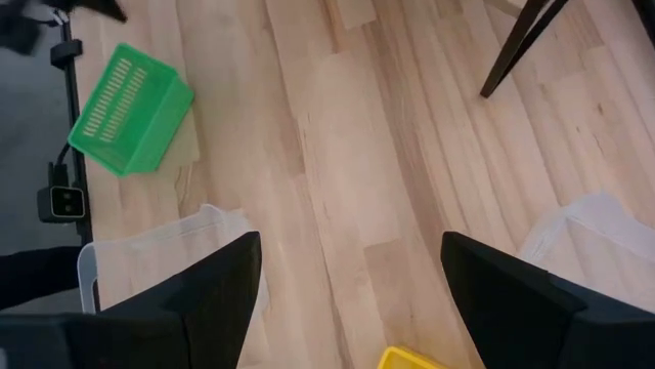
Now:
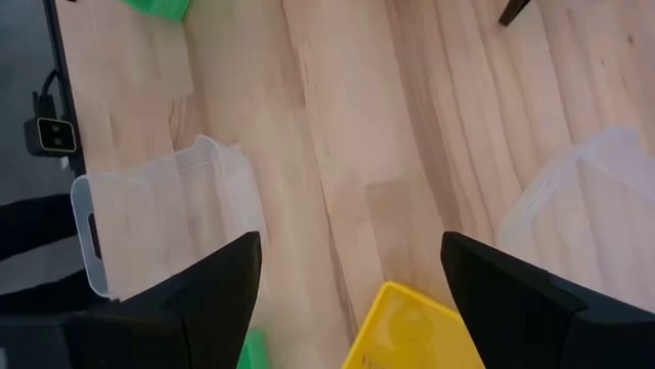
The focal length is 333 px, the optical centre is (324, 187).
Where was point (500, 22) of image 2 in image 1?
[481, 94]
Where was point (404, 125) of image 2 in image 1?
[399, 188]
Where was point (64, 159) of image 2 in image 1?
[72, 224]
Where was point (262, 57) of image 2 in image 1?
[264, 127]
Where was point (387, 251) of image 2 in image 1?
[388, 313]
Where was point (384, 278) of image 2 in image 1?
[386, 341]
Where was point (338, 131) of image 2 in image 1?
[336, 195]
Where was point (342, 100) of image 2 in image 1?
[339, 166]
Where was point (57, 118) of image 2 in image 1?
[69, 186]
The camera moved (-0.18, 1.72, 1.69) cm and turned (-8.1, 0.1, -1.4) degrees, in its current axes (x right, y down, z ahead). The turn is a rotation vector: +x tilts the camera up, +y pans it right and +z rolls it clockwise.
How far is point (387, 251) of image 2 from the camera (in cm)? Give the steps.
Same point in image 1: (388, 313)
Lens distortion: small
Corrected for the turn = (388, 313) rotated by (8.1, -0.1, 1.4) degrees = (382, 263)
Shift in y = 263 - 251 = 12 px
Pixels from centre = 263 - 187 = 76 px
Depth = (focal length · move down - pixels from centre · move ahead) / shift = (333 · 1.72 - 76 · 1.69) / 12 = (572.76 - 128.44) / 12 = 444.32 / 12 = 37.0 cm
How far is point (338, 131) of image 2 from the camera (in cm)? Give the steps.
Same point in image 1: (336, 195)
Lens distortion: small
Corrected for the turn = (336, 195) rotated by (8.1, -0.1, 1.4) degrees = (336, 148)
Shift in y = 148 - 131 = 17 px
Pixels from centre = 148 - 187 = -39 px
Depth = (focal length · move down - pixels from centre · move ahead) / shift = (333 · 1.72 - (-39) · 1.69) / 17 = (572.76 - (-65.91)) / 17 = 638.67 / 17 = 37.6 cm
